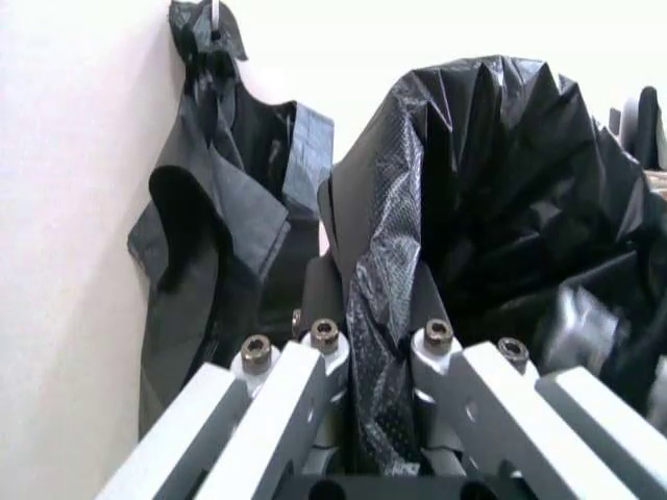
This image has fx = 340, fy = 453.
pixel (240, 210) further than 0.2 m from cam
Yes

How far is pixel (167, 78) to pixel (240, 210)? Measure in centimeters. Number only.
14.9

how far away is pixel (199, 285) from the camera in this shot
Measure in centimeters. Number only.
33.1

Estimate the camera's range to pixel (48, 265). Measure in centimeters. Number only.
31.8

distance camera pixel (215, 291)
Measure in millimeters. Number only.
325

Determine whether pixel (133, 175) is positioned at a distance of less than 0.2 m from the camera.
No

